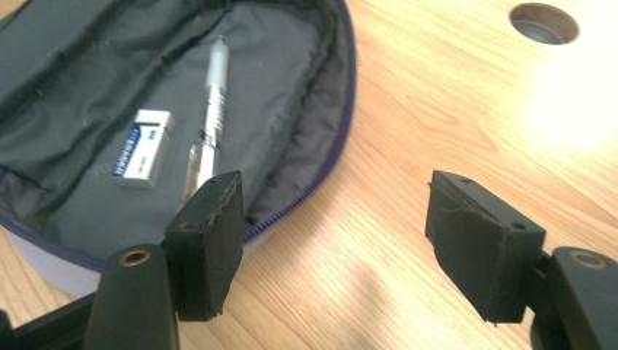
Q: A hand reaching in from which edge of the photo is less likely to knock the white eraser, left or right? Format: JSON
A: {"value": "right"}
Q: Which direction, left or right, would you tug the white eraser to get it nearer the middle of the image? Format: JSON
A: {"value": "right"}
